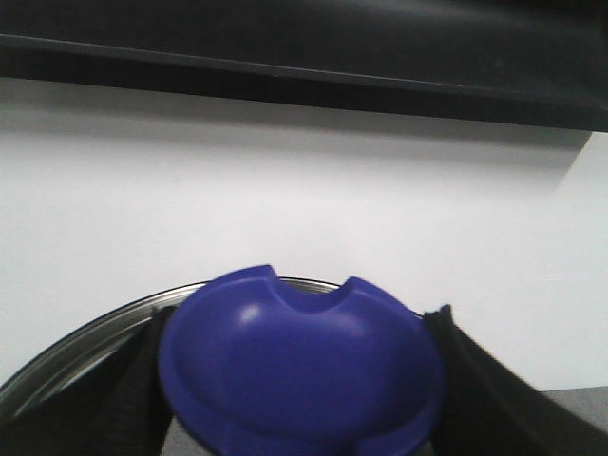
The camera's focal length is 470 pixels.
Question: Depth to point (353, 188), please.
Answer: 39.8 centimetres

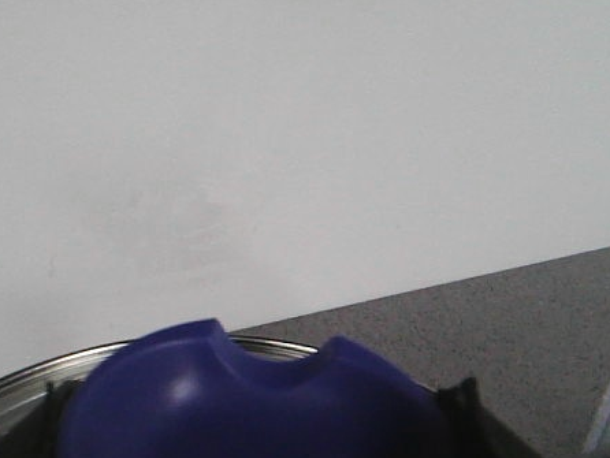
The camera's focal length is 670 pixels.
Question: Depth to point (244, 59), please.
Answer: 37.1 centimetres

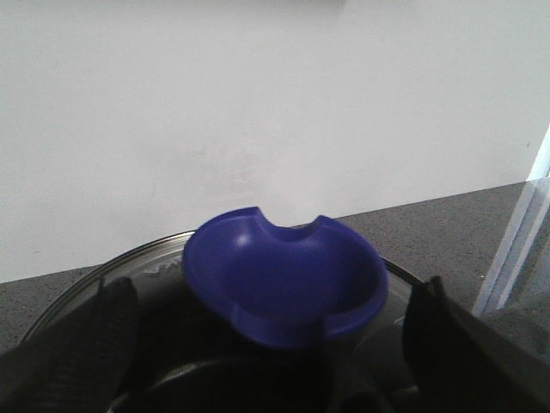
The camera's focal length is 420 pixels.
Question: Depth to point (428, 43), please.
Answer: 45.9 centimetres

